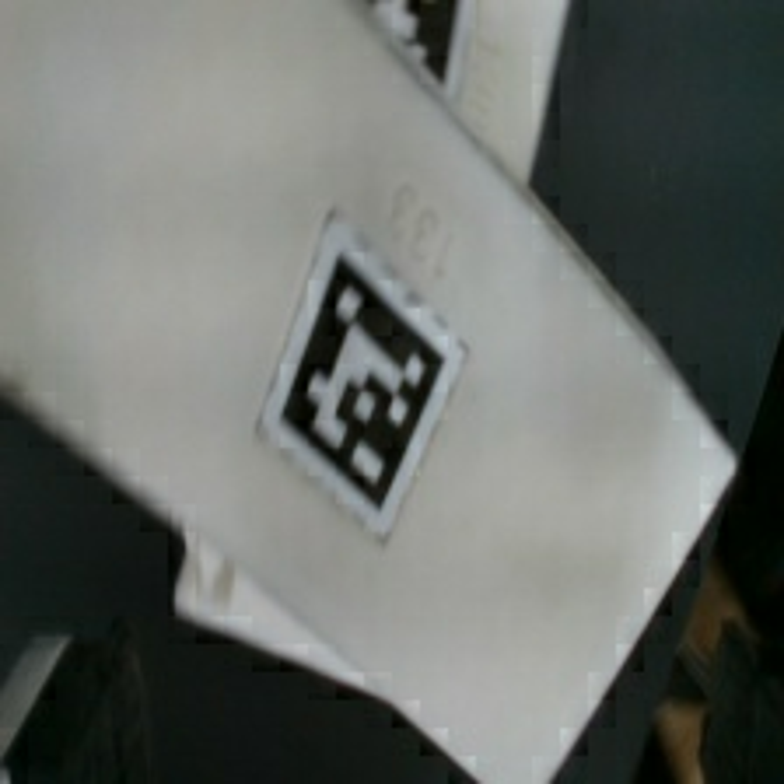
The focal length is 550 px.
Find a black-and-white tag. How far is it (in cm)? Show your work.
Position in the image: (365, 372)
Endpoints: (288, 348), (441, 409)
Apparent size = sqrt((441 - 288)^2 + (409 - 348)^2) = 165 px
True size: about 2.7 cm
Depth = focal length * true size / apparent size = 550 * 2.7 / 165 = 9.0 cm
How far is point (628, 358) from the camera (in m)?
0.095
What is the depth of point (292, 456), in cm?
9.8
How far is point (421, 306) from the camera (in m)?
0.092
